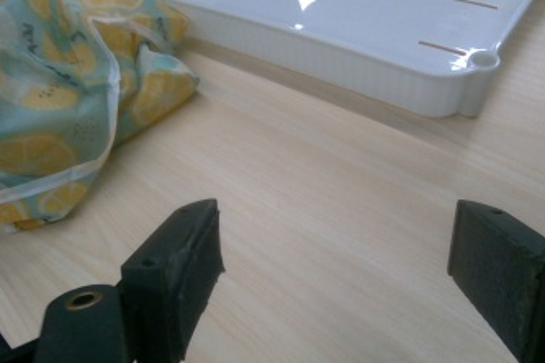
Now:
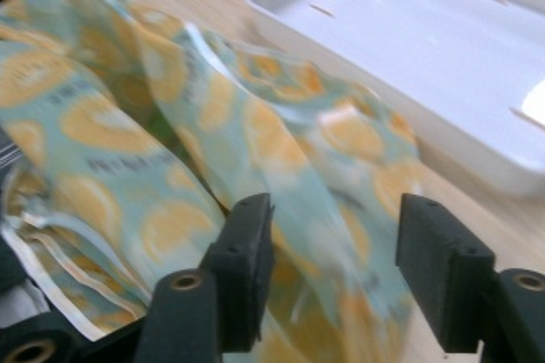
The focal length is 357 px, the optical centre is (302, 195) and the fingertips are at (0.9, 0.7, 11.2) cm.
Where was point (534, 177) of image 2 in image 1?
[453, 87]
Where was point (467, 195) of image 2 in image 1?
[391, 126]
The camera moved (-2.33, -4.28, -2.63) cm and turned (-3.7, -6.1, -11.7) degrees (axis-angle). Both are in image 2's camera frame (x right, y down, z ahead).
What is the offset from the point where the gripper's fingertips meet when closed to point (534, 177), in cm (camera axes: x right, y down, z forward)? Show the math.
In image 1: (453, 87)
Lens distortion: small
With the camera's turn undone = (453, 87) rotated by (3.7, 6.1, 11.7) degrees = (527, 94)
Parallax in y = 94 − 177 = -83 px
Pixels from centre = 94 − 195 = -101 px
Depth = (focal length × move down − pixels from centre × move ahead) / parallax = (357 × (-4.28) − (-101) × (-2.63)) / (-83) = (-1527.96 − 265.63) / (-83) = -1793.59 / (-83) = 21.6 cm
Right of the camera ≈ 14.2 cm
Down from the camera ≈ -1.1 cm
Offset = (right, down, depth) − fingertips = (14.2, -1.1, 21.6) − (0.9, 0.7, 11.2) = (13.3, -1.8, 10.4) cm
Would the fingertips close on that exact spot? no
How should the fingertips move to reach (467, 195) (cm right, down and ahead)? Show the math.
In image 1: (391, 126)
Lens distortion: small
With the camera's turn undone = (391, 126) rotated by (3.7, 6.1, 11.7) degrees = (449, 124)
Parallax in y = 124 − 195 = -71 px
Pixels from centre = 124 − 195 = -71 px
Depth = (focal length × move down − pixels from centre × move ahead) / parallax = (357 × (-4.28) − (-71) × (-2.63)) / (-71) = (-1527.96 − 186.73) / (-71) = -1714.69 / (-71) = 24.2 cm
Right of the camera = (x − centre x) × depth / focal length = (467 − 302) × 24.2 / 357 = 11.2 cm
Down from the camera = (y − centre y) × depth / focal length = (195 − 195) × 24.2 / 357 = 0.0 cm
Offset = (right, down, depth) − fingertips = (11.2, 0.0, 24.2) − (0.9, 0.7, 11.2) = (10.3, -0.7, 13.0) cm
Would the fingertips close on that exact spot? no
